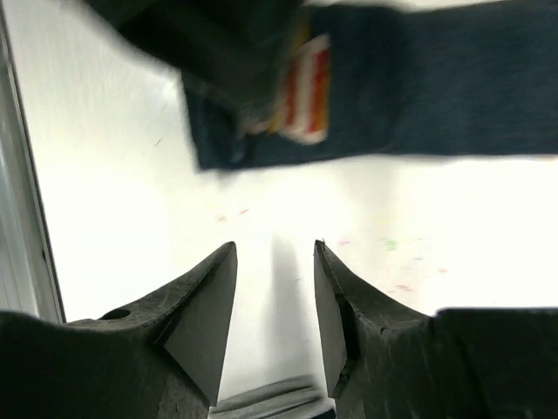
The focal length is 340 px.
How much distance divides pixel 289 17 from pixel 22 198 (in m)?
0.197

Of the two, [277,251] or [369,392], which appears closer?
[369,392]

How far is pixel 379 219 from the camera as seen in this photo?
0.700 ft

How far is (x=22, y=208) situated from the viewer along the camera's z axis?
0.683ft

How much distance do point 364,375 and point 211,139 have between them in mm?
151

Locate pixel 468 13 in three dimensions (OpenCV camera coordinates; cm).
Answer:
(9.8, -10.4, 18.2)

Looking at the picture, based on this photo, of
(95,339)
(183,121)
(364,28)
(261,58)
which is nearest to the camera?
(95,339)

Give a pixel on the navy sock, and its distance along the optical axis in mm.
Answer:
[419, 88], 183 mm

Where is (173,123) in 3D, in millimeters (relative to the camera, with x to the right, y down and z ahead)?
(-66, -49, 200)

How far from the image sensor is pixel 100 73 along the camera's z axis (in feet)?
0.637

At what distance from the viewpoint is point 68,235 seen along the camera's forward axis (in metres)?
0.213

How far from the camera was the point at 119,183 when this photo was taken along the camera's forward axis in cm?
20.7

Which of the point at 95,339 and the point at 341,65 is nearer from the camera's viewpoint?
the point at 95,339

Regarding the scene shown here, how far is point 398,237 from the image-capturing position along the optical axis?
21.6 cm

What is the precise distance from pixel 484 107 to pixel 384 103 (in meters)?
0.057

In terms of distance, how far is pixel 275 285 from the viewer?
22.1 cm

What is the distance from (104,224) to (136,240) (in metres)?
0.022

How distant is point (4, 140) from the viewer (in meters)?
0.200
